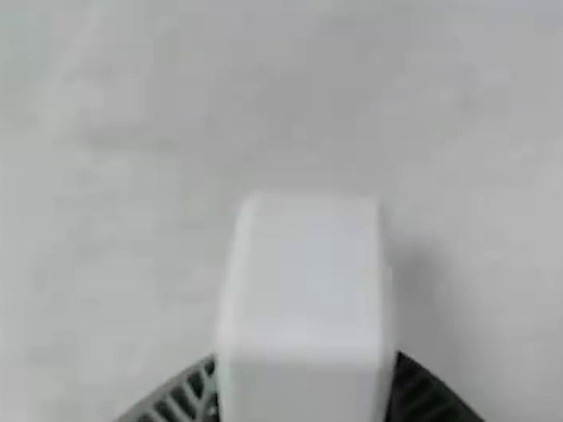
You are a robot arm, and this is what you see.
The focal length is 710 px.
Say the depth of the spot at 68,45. 13 cm
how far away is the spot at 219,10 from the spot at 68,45 3 cm
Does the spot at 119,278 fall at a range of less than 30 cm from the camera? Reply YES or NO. YES
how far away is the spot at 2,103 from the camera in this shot 14 cm
